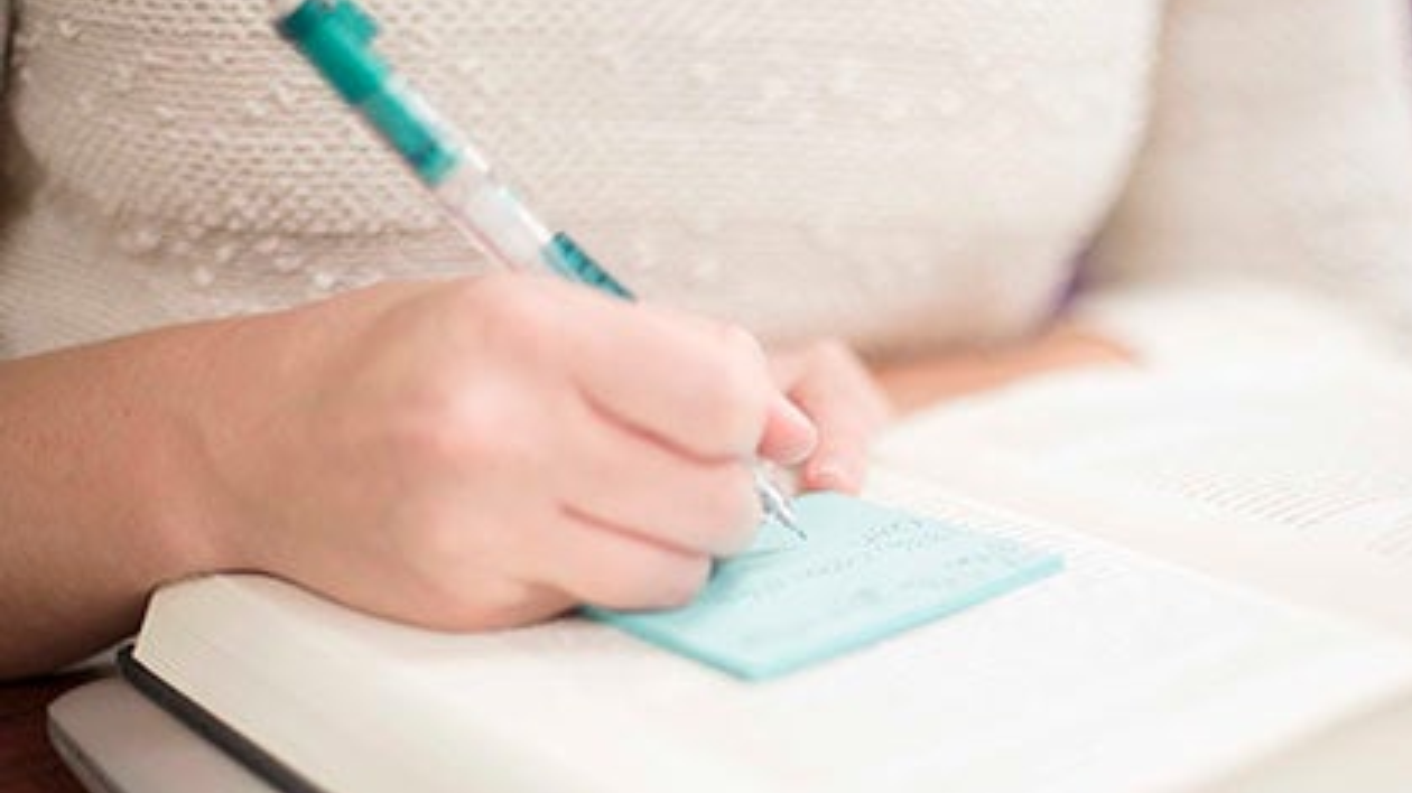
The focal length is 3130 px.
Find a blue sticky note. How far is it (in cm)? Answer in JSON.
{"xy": [835, 589], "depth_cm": 59.9}
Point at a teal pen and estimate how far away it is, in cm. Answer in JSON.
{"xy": [442, 156], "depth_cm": 62.3}
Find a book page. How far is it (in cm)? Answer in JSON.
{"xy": [919, 720], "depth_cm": 53.9}
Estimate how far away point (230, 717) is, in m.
0.61
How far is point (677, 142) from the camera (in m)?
0.82
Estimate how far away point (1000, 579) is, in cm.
59.7
